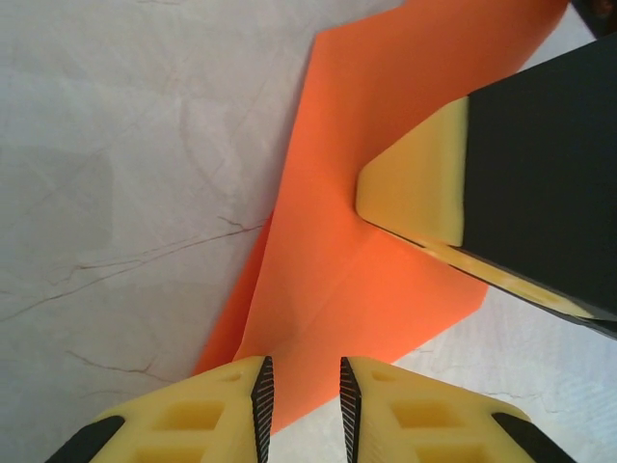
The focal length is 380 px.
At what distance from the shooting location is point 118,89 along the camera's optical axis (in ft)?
0.254

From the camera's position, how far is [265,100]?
0.318 ft

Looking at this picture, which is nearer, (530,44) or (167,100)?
(167,100)

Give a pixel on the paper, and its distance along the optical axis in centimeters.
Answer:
[357, 261], 11.8 centimeters

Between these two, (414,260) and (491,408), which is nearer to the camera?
(491,408)

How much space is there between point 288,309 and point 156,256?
1.53 inches

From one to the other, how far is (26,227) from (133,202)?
0.020 metres

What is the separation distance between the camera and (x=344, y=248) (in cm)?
11.4

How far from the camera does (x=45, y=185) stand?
72mm

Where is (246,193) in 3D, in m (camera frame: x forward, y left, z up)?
(0.096, 0.014, 0.010)

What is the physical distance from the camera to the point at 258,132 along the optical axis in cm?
9.6

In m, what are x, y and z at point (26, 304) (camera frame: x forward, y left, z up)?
(0.071, 0.052, -0.014)

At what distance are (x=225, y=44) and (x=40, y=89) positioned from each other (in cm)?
4.0

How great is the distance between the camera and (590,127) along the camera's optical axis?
0.241ft

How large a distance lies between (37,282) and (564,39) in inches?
9.63

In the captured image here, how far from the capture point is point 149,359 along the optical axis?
0.277 ft

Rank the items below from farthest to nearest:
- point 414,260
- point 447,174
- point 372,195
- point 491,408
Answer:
point 414,260
point 372,195
point 447,174
point 491,408

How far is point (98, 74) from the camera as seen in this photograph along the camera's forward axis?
0.247ft
